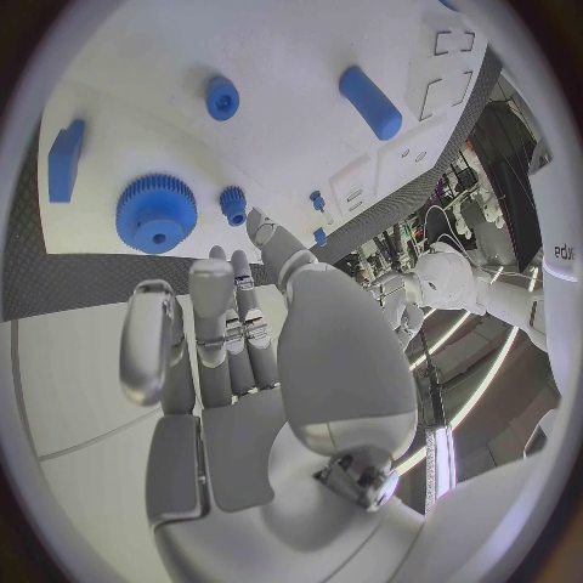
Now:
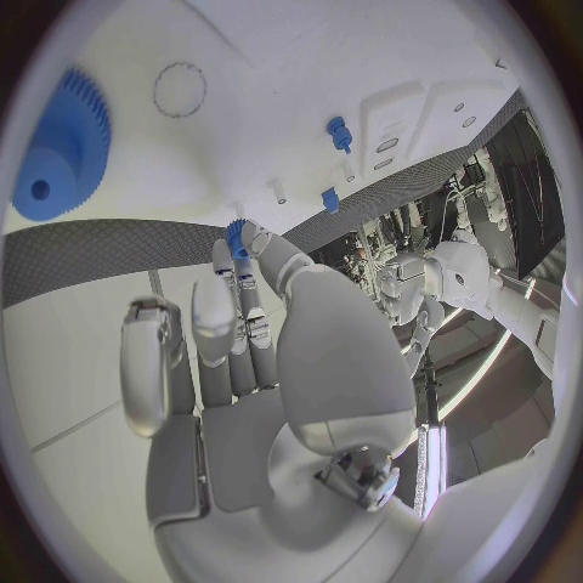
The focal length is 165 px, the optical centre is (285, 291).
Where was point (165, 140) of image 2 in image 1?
[217, 218]
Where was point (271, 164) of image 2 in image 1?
[275, 223]
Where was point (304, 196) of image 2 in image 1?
[299, 237]
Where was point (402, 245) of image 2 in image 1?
[396, 261]
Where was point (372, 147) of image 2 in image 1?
[343, 199]
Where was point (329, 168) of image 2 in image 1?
[315, 218]
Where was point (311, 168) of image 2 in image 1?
[302, 220]
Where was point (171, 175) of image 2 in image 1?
[216, 235]
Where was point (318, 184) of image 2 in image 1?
[309, 228]
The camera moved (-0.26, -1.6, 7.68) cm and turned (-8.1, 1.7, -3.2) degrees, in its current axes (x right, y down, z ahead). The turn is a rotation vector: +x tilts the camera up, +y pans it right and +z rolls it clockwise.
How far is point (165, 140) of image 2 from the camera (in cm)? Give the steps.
In image 1: (217, 218)
Lens distortion: too large to triangulate
Estimated depth ≈ 6.1 cm
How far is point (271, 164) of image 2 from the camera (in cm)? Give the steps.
In image 1: (275, 223)
Lens distortion: too large to triangulate
Estimated depth ≈ 12.4 cm
